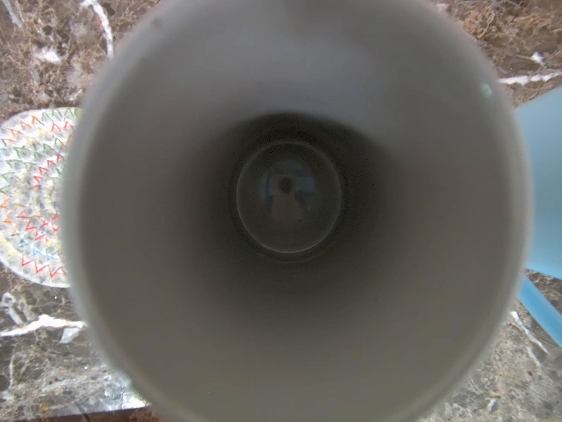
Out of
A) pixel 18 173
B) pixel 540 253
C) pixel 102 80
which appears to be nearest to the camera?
pixel 102 80

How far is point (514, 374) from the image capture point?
16.8 cm

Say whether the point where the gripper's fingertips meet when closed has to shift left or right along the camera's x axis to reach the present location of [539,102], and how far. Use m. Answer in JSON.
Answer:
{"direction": "right", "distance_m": 0.104}

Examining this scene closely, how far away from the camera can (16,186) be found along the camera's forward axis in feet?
0.505

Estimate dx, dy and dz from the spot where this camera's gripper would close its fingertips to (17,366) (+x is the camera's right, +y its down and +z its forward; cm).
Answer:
(-17.3, 4.3, 6.8)

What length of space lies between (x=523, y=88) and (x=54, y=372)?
37.4cm

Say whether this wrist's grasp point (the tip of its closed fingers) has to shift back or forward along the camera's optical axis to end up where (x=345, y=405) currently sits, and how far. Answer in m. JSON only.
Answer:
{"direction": "back", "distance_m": 0.050}

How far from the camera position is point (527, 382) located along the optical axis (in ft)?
0.553

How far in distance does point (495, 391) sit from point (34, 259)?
1.074 feet

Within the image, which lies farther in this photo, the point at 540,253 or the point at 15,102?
the point at 15,102

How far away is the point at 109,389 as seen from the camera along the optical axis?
0.163 m

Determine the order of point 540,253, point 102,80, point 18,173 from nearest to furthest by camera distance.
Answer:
point 102,80 < point 540,253 < point 18,173

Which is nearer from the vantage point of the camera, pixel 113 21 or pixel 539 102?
pixel 539 102

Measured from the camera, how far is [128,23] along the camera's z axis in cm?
16.0

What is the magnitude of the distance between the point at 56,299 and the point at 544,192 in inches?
10.27

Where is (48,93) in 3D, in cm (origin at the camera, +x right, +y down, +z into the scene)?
(-14.8, -7.1, 16.0)

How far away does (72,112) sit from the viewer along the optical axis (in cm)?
15.3

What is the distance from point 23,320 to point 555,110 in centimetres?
29.5

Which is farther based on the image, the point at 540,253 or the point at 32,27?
the point at 32,27

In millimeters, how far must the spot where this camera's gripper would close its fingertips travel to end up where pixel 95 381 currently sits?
153

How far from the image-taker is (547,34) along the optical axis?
0.538ft

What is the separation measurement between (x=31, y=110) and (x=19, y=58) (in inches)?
1.20

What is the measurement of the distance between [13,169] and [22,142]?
0.054 feet

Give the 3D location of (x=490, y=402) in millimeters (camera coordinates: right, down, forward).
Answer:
(156, 134, 168)

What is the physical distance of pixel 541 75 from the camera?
16.5 centimetres

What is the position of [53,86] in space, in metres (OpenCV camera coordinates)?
(-0.145, -0.074, 0.160)

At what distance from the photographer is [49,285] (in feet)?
0.507
